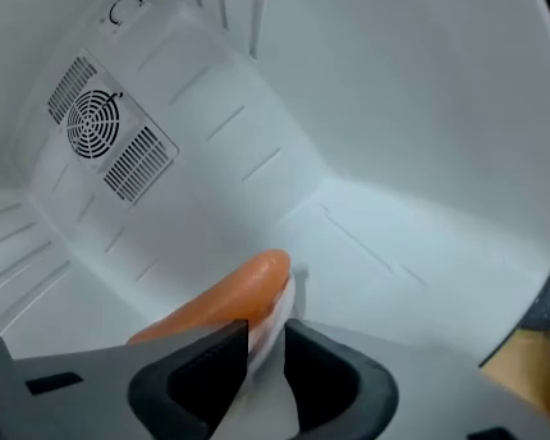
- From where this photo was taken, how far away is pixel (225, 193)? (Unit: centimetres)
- approximately 21.6 cm
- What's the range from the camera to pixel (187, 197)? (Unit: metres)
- approximately 0.211 m
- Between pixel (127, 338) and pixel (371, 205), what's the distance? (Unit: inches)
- approximately 13.2 in
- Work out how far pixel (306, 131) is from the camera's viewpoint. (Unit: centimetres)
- approximately 19.3 cm
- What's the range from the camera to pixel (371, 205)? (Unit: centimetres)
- approximately 14.6 cm
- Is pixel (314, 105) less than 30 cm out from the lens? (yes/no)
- yes
